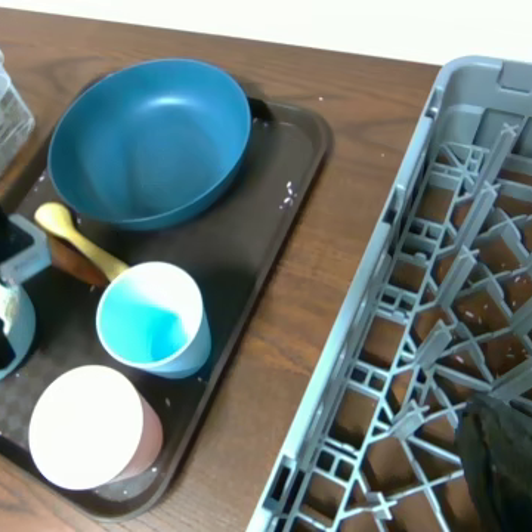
Q: To be horizontally centred in the wrist-camera photo, does the pink cup need to move right or left? Format: JSON
A: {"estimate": "right"}
Q: For a robot that picked up the pink cup, which way would it carry it to reach the black tray seen at column 225, row 246, left or right in the frame? Format: JSON
A: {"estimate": "right"}
